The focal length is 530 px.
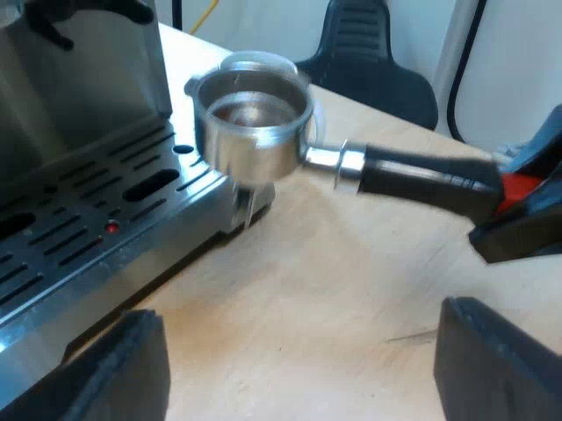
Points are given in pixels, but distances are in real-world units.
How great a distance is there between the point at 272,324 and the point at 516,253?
0.20m

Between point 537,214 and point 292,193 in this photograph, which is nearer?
point 537,214

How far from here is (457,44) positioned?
1314 mm

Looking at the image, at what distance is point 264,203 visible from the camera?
0.49m

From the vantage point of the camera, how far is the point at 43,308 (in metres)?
0.33

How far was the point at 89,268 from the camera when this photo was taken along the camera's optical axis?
359 millimetres

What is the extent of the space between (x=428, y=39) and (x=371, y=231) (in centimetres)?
91.1

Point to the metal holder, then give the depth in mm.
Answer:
[255,118], 291 mm

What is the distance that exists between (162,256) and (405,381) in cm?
19.9

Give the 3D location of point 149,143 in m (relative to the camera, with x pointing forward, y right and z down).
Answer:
(0.481, -0.125, -0.073)

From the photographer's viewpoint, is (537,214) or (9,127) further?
(9,127)

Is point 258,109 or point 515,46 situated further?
point 515,46

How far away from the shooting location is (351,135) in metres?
0.65

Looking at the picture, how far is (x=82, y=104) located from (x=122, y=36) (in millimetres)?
66

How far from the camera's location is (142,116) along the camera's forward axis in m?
0.50

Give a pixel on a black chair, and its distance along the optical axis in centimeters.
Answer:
[369, 61], 116.4 centimeters

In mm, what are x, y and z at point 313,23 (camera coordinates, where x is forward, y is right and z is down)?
(1426, 68, -535)

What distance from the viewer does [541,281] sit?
1.575 ft

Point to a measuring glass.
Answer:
[255, 67]

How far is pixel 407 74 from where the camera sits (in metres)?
1.15
